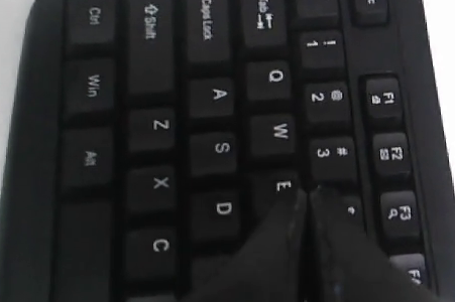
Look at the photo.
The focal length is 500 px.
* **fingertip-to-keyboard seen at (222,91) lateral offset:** 27 mm to the left
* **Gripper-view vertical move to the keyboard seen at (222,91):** up
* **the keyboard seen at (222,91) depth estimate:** 161 mm
